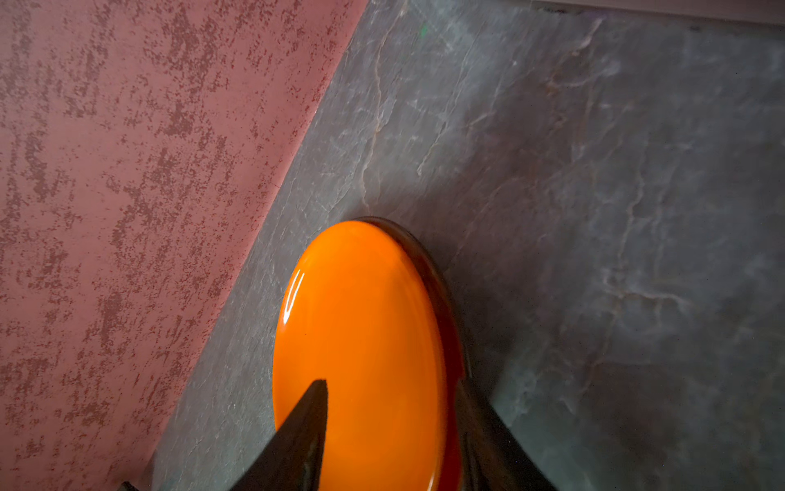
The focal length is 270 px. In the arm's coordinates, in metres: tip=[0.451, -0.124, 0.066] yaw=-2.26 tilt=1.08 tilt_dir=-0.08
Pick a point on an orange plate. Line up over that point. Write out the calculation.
Orange plate: at (361, 332)
Where the gripper would land: (470, 384)
Offset right in the picture ≈ -0.055 m
Offset up in the picture ≈ 0.023 m
Picture right, in the arm's axes = (cos(yaw), sin(yaw)) = (cos(-2.26), sin(-2.26)) = (-0.636, -0.772)
Picture up, in the arm's axes = (-sin(yaw), cos(yaw)) = (0.772, -0.636)
Move = offset right × picture right + offset up × picture up = -0.055 × (-0.636, -0.772) + 0.023 × (0.772, -0.636) = (0.053, 0.028) m
Target = tip + move = (0.451, -0.124) + (0.053, 0.028) = (0.504, -0.096) m
Distance to move = √(0.053² + 0.028²) = 0.060 m
Lined up already (within 0.02 m)? 0.060 ≥ 0.02, so no
